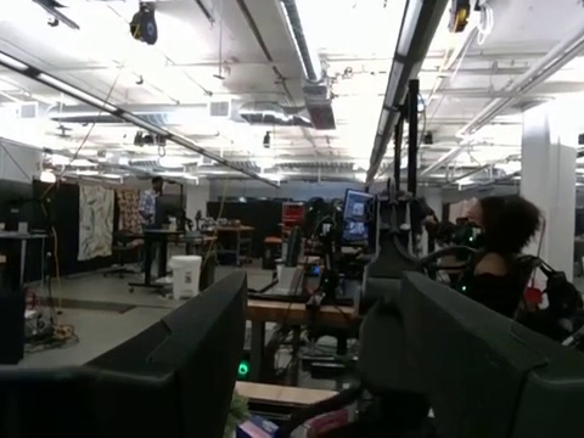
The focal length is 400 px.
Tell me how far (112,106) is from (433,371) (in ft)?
19.100

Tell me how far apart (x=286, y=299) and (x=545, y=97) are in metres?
4.282

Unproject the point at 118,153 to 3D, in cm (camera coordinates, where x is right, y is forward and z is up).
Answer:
(-258.6, 587.1, 97.0)

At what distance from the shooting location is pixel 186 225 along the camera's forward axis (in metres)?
5.848

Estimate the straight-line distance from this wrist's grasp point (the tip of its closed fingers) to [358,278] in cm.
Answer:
181.7

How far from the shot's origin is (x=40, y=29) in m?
3.703

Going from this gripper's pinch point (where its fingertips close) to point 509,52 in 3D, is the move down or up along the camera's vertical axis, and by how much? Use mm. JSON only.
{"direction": "up", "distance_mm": 1642}

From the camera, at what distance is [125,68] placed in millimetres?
4439

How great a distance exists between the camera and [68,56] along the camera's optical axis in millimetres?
4197

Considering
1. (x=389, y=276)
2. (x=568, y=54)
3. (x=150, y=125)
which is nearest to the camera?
(x=389, y=276)

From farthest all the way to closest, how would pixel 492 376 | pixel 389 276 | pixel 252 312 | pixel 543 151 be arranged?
pixel 543 151 → pixel 252 312 → pixel 389 276 → pixel 492 376

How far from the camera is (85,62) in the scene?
14.301ft

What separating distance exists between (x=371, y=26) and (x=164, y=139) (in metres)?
3.576

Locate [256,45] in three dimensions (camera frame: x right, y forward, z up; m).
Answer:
(-0.360, 3.950, 1.737)

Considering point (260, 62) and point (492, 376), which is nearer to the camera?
point (492, 376)

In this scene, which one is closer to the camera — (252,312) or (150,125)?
(252,312)

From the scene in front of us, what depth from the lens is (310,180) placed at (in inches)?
228.96

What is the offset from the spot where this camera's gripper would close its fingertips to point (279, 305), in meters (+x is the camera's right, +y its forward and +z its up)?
(-0.068, 1.665, -0.372)

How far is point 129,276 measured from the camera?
6514 millimetres

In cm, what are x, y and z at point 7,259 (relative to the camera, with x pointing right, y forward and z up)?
(-260.5, 358.3, -37.4)

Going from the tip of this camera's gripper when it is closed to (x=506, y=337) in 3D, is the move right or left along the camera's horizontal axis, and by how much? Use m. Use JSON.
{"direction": "right", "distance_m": 0.027}

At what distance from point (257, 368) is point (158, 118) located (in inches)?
175.81

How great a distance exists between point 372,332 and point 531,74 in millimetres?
4507

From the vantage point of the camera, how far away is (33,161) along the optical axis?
5315mm

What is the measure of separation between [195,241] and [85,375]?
5967 millimetres

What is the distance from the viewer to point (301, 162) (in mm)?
5749

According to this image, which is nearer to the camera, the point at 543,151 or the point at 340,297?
the point at 340,297
